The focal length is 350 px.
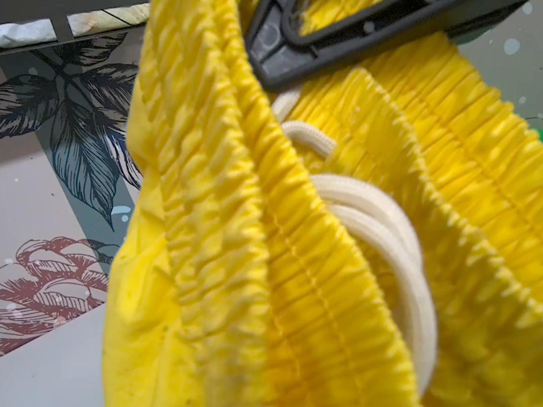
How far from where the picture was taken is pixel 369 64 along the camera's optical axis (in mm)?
112

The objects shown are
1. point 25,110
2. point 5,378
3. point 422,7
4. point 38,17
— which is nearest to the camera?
point 422,7

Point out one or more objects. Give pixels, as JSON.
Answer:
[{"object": "gathered waistband", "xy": [326, 308]}, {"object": "white cord", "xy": [390, 233]}]

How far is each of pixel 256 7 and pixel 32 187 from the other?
0.526 metres

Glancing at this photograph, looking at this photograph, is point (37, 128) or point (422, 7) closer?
point (422, 7)

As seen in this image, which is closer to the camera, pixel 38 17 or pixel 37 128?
pixel 38 17

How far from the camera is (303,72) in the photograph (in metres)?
0.100

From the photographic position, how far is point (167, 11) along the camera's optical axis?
0.325ft

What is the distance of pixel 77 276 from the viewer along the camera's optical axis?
1.805ft

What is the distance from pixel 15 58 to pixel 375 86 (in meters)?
0.538

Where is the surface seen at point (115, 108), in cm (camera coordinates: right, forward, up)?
(-23.7, 55.2, 13.3)

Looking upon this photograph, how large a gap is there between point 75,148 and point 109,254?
16.0cm

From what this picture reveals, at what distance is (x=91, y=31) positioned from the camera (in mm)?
386

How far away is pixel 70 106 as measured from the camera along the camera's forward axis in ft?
1.709

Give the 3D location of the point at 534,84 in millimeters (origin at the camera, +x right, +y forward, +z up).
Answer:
(432, 570, 180)

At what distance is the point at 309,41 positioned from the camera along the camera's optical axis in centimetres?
9.9

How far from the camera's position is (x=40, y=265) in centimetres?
52.2

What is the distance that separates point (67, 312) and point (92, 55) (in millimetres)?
363
